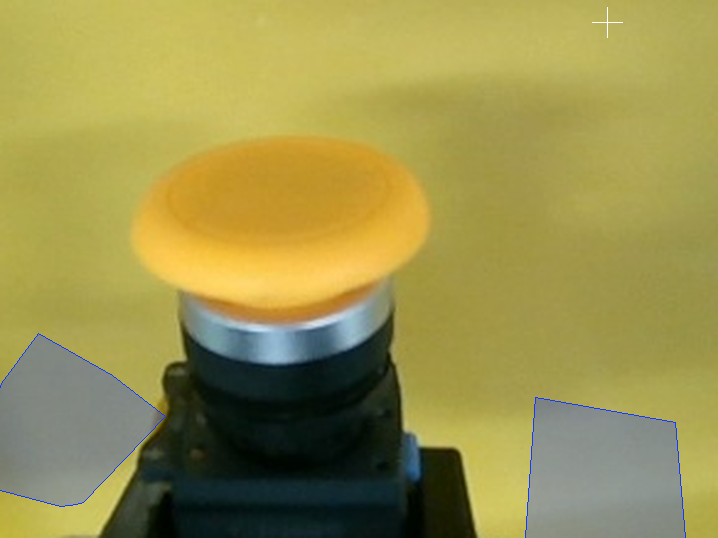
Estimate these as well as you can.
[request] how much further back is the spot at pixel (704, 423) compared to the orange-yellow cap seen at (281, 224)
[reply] 4.5 in
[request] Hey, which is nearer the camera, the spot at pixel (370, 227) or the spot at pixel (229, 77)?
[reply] the spot at pixel (370, 227)
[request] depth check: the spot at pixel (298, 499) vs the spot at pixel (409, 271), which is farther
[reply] the spot at pixel (409, 271)
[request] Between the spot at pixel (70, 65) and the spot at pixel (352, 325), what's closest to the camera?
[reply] the spot at pixel (352, 325)
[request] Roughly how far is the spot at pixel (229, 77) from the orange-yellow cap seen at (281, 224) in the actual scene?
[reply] 3.1 in
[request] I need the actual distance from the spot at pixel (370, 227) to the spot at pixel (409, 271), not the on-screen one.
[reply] 3.7 in
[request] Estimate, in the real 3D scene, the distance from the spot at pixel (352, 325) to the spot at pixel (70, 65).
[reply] 3.9 in
